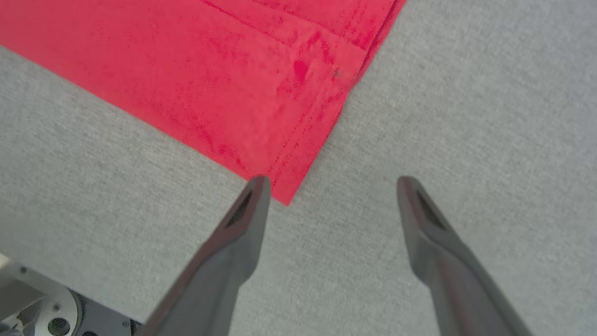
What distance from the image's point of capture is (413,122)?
0.19m

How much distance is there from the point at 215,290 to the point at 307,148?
12.5 centimetres

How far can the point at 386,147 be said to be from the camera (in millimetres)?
190

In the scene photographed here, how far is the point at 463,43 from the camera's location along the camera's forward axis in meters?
0.18

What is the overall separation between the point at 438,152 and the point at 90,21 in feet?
0.70

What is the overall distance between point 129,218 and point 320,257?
4.72 inches

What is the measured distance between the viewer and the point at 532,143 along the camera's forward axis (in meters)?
0.19

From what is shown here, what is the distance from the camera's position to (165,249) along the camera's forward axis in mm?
207

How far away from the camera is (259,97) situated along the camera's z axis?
18.6 centimetres

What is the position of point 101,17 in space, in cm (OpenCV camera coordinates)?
(-10.8, -8.3, 18.2)

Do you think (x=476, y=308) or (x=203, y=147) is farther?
(x=203, y=147)

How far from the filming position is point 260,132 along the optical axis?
0.19 metres

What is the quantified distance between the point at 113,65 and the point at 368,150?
0.499 feet

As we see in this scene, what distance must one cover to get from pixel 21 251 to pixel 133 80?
13.9cm

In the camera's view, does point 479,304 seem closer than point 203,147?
Yes

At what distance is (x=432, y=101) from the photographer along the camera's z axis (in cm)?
18.8

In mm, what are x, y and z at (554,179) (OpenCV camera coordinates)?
(169, 8, 194)

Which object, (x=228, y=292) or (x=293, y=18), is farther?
(x=293, y=18)

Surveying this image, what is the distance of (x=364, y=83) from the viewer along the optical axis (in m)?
0.19

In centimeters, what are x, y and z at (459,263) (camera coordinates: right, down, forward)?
(3.7, 2.2, 7.1)

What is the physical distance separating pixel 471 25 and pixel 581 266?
18.2cm
